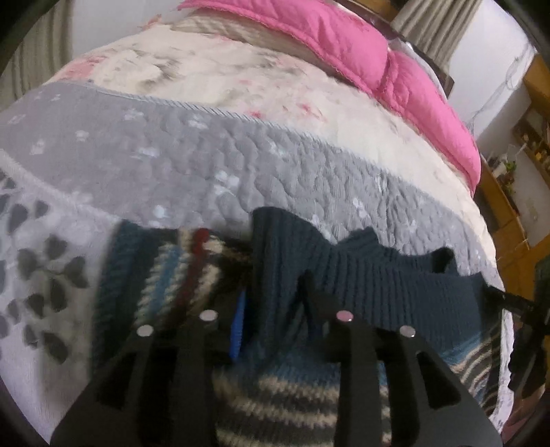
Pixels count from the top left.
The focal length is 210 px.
<question>Could you work out the distance between the grey quilted cover at pixel (241, 165) and the surface at (411, 160), in millimetres?</question>
<answer>347</answer>
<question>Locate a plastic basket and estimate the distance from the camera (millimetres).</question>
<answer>Plastic basket not found</answer>
<question>Quick one: depth of the surface at (346, 313), in millimetres?</question>
<answer>79</answer>
